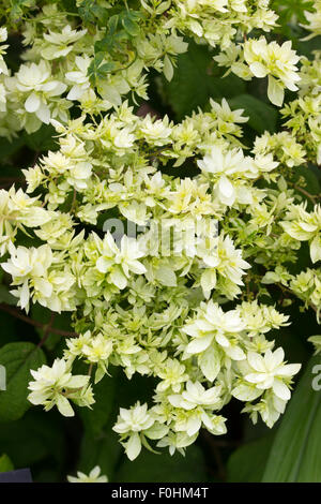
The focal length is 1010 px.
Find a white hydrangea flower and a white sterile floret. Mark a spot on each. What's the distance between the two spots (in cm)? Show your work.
White hydrangea flower: pixel (59, 387), depth ≈ 66.6 cm
White sterile floret: pixel (89, 477), depth ≈ 76.8 cm
Gap across the image ≈ 8.3 cm
Depth gap = 76.8 - 66.6 = 10.2 cm
Total distance = sqrt(gap across the image^2 + depth gap^2) = sqrt(8.3^2 + 10.2^2) = 13.2 cm
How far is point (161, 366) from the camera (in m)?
0.687
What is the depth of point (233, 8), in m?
0.714
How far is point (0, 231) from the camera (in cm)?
67.3
